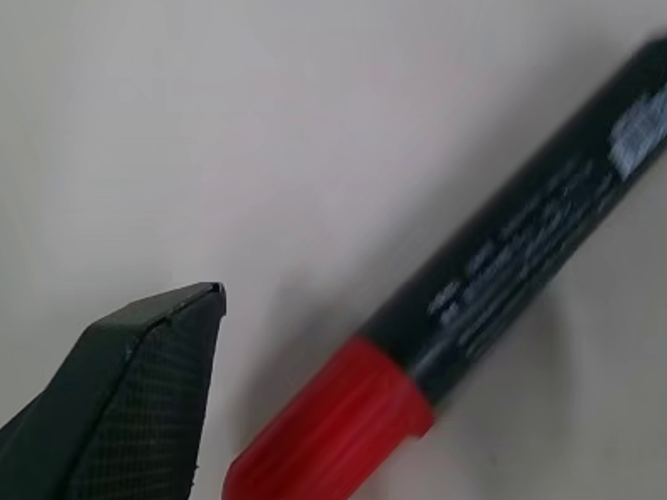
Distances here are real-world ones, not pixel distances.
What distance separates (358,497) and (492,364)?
33mm

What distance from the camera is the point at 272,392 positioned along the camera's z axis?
4.78 inches

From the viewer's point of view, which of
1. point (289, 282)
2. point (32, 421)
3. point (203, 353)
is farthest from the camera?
point (289, 282)

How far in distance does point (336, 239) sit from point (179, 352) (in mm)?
53

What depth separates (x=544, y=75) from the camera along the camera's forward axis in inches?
5.45

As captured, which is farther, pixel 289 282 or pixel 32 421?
pixel 289 282

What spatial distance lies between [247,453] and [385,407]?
23 mm

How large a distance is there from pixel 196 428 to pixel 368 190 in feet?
0.202

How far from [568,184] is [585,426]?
43 millimetres

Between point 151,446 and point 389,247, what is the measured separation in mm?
67

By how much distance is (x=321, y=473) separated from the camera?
0.102m

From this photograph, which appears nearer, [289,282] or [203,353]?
[203,353]

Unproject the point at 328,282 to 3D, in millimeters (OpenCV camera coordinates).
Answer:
(-1, 6, 127)

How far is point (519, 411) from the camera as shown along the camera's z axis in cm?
11.6

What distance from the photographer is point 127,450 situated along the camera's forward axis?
0.068 meters

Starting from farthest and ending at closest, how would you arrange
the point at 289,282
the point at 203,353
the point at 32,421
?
the point at 289,282 > the point at 203,353 > the point at 32,421

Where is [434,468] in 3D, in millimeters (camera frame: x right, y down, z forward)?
(18, 38, 114)

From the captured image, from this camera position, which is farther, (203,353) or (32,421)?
(203,353)

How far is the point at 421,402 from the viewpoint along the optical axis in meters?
0.106

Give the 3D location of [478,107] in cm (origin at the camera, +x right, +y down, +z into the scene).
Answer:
(3.0, -3.0, 13.7)

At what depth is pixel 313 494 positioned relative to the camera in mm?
101

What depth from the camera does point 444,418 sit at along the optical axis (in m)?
0.117

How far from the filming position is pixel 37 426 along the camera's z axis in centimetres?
6.3
